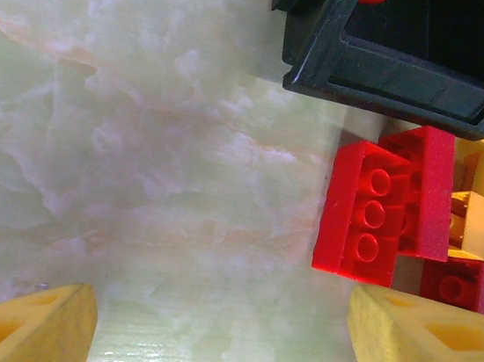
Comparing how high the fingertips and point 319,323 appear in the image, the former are higher.
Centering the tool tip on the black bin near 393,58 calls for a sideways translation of 7 centimetres to the right.
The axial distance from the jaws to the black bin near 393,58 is 9 centimetres.
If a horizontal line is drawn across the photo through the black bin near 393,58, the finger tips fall below it.
